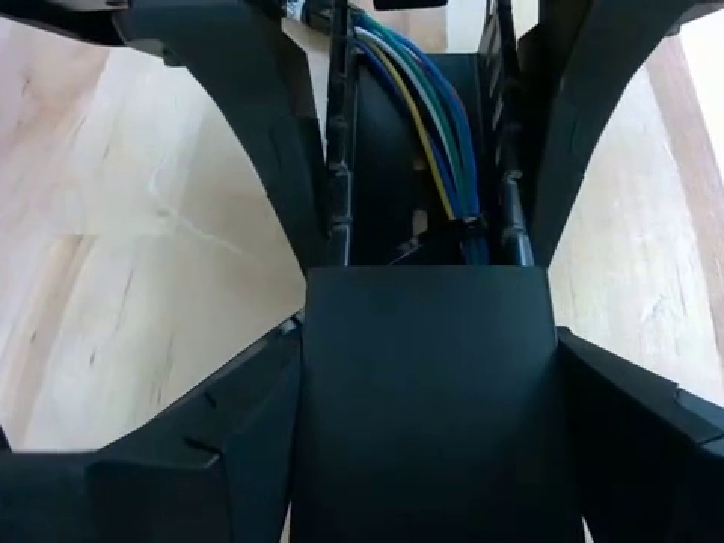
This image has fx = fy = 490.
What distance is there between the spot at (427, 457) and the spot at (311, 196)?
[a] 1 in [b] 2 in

b

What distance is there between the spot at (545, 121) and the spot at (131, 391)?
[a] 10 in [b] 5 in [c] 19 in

b

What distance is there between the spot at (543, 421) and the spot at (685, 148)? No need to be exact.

5 in.

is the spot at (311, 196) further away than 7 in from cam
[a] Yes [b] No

b

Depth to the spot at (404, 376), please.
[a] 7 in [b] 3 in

b

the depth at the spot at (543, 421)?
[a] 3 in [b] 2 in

a

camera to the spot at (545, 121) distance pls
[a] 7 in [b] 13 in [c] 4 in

c

